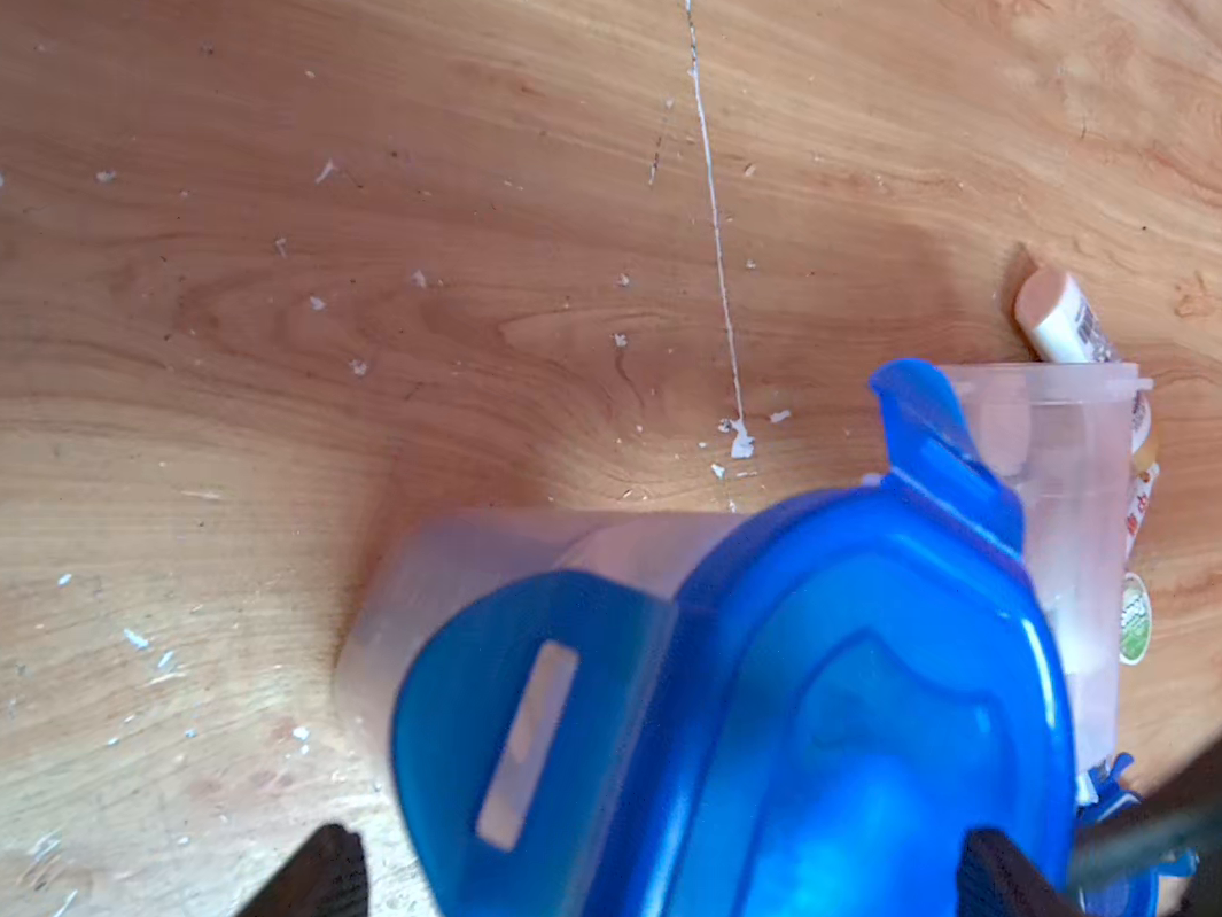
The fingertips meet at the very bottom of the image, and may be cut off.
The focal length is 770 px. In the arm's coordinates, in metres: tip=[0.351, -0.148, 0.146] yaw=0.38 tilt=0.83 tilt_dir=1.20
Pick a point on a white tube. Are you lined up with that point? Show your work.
White tube: pixel (1067, 325)
Spot straight below the gripper: (675, 866)
Offset right in the image ≈ 0.300 m
Offset up in the image ≈ 0.123 m
Image right, in the arm's axes = (cos(yaw), sin(yaw)) = (cos(0.38), sin(0.38)) = (0.929, 0.371)
Image up, in the arm's axes = (-sin(yaw), cos(yaw)) = (-0.371, 0.929)
Move = offset right · image right + offset up · image up = 0.300 · (0.929, 0.371) + 0.123 · (-0.371, 0.929) = (0.233, 0.226) m
Goal = tip + move = (0.351, -0.148) + (0.233, 0.226) = (0.584, 0.078) m
Length of the move = √(0.233² + 0.226²) = 0.325 m
Lined up (within 0.02 m)? 0.325 ≥ 0.02, so no
